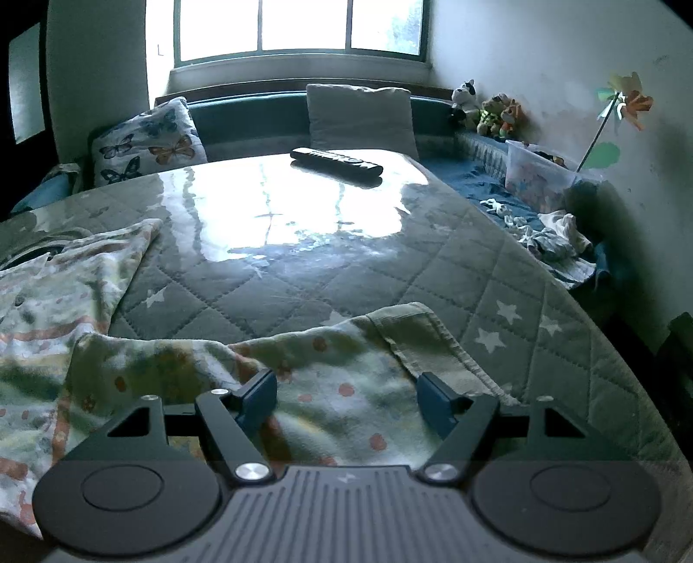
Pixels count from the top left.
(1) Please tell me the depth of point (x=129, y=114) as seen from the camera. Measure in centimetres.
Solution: Approx. 138.5 cm
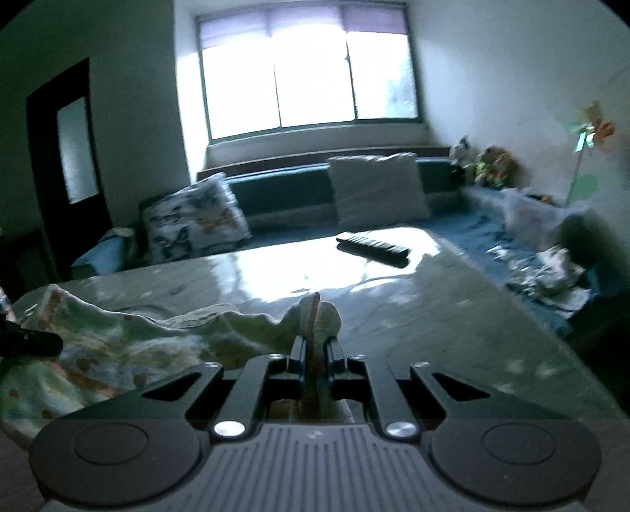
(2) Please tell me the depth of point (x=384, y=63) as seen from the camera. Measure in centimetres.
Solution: Approx. 224.8 cm
